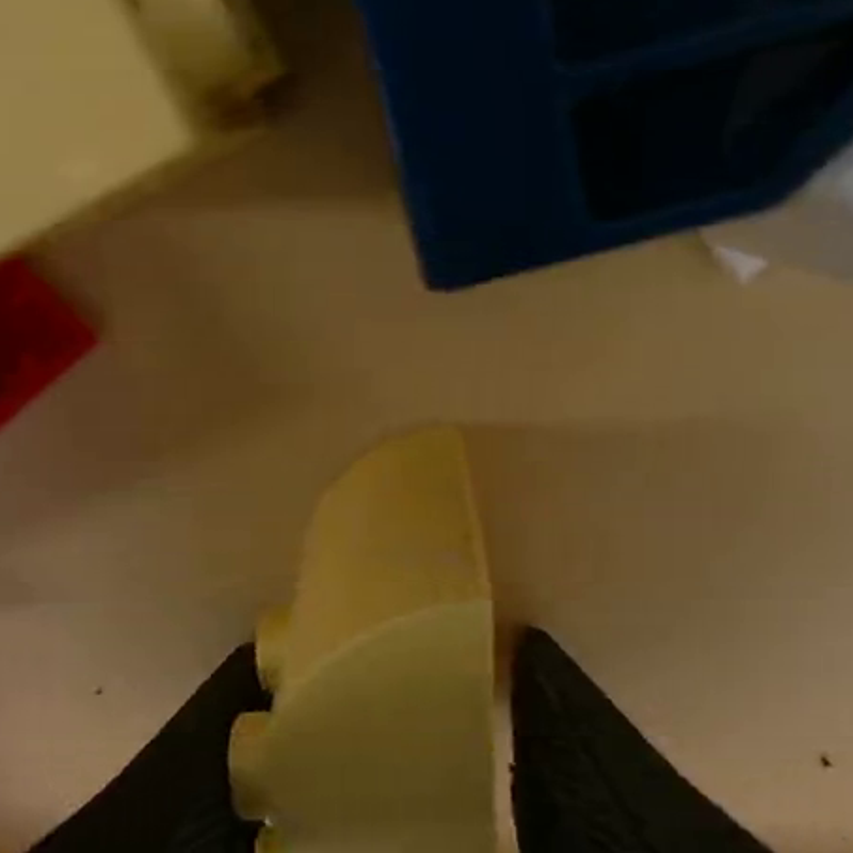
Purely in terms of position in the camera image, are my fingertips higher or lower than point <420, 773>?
Higher.

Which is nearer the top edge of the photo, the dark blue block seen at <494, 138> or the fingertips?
The dark blue block seen at <494, 138>.

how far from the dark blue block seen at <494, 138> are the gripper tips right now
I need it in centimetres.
7.5 centimeters.

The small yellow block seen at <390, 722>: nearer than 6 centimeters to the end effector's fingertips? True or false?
True

